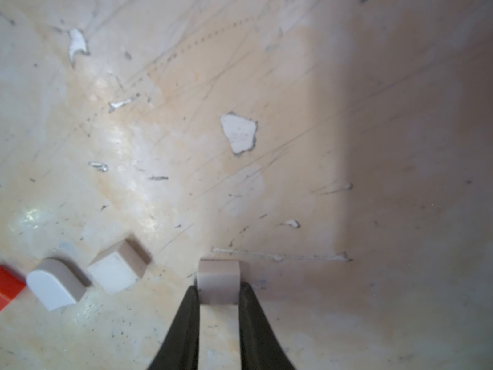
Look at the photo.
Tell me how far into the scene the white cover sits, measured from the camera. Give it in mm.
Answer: 87 mm
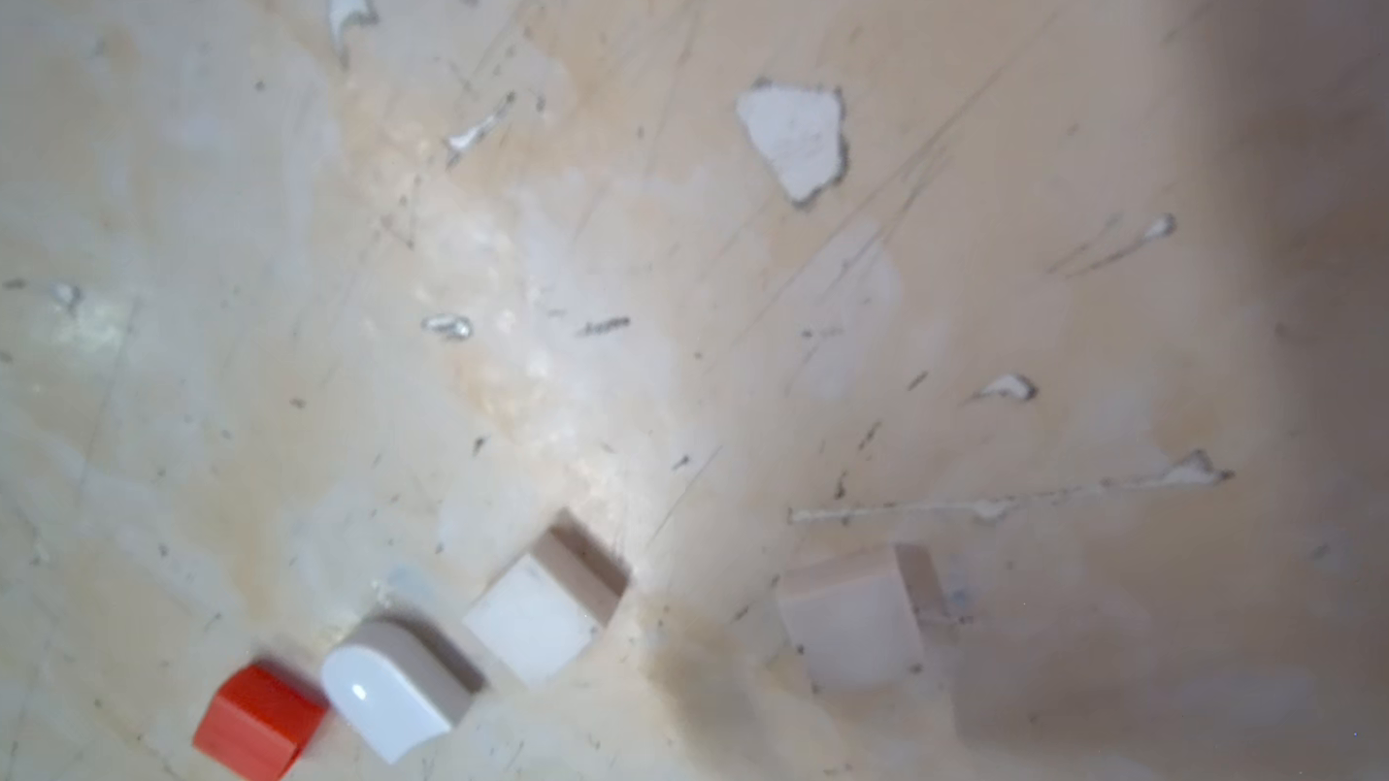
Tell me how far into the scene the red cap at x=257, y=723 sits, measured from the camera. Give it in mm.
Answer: 114 mm
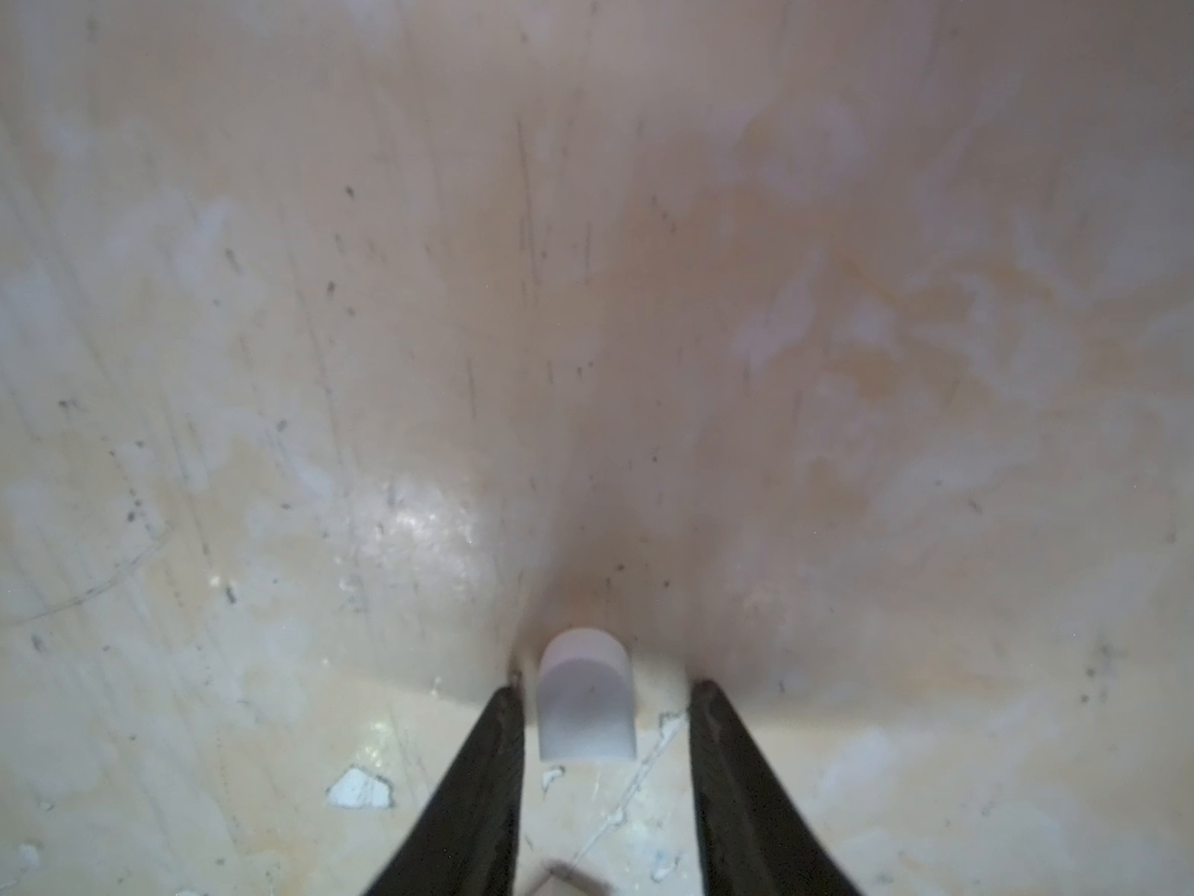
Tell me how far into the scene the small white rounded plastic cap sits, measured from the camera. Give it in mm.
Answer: 87 mm
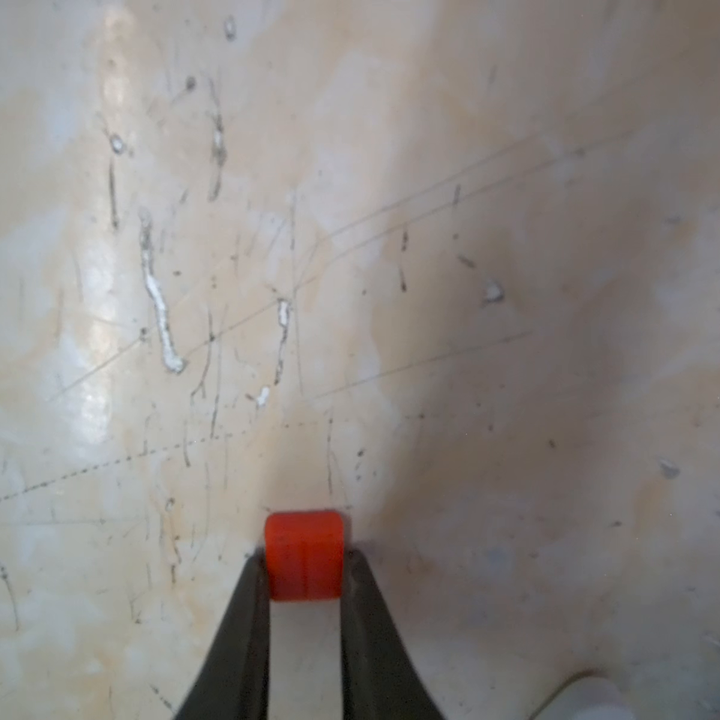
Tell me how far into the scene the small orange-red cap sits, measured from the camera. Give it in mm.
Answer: 89 mm
